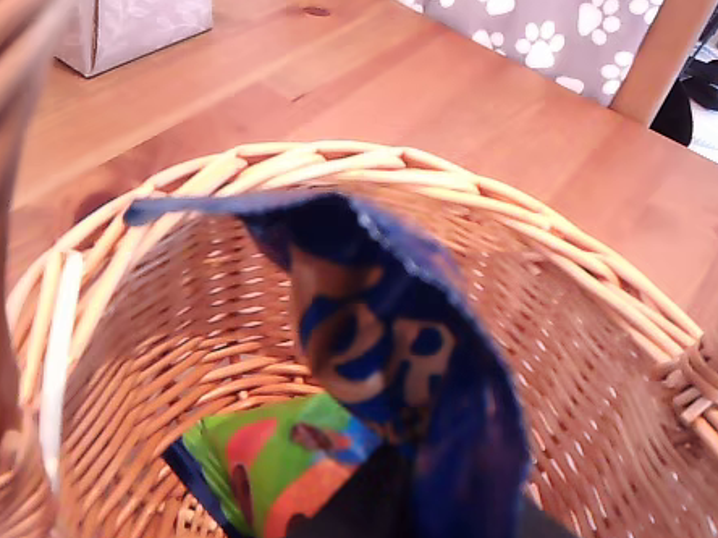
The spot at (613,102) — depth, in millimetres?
494 millimetres.

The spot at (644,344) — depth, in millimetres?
192 millimetres.

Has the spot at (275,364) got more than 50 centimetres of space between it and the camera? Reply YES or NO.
NO.

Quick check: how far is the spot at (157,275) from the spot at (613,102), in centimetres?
38.0 centimetres.

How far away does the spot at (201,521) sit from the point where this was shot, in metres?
0.250 metres.

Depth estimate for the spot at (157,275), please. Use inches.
8.5 inches.

